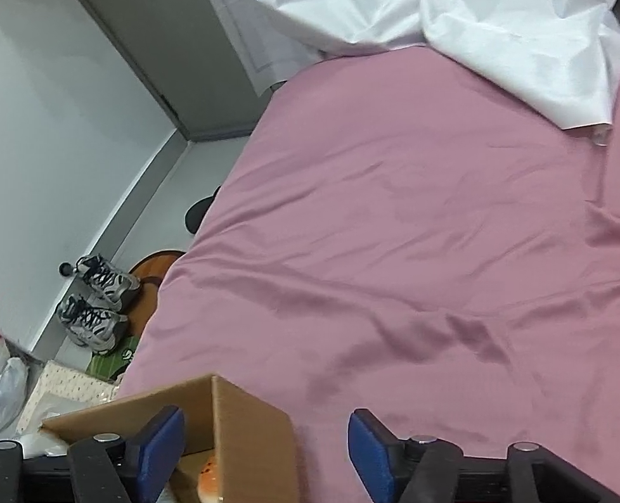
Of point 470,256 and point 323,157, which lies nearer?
point 470,256

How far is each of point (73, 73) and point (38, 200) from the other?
40.1 centimetres

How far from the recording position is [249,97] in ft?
4.487

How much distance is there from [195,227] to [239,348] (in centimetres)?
91.8

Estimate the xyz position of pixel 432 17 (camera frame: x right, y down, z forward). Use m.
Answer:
(0.147, -0.275, 0.494)

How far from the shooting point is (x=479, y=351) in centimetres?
27.2

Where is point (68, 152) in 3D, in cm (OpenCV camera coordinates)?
(-69.9, -30.6, 124.4)

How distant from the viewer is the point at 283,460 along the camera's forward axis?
246 mm

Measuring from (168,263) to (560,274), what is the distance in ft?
3.580

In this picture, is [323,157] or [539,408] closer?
[539,408]

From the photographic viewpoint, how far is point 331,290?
0.341m

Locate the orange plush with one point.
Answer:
(210, 484)

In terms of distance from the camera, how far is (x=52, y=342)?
1.186 meters

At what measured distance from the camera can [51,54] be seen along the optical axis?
3.780 ft

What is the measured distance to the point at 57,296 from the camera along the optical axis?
4.020 feet

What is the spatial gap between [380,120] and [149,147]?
1228 mm

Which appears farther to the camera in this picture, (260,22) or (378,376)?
(260,22)

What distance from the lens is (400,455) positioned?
3.70 inches
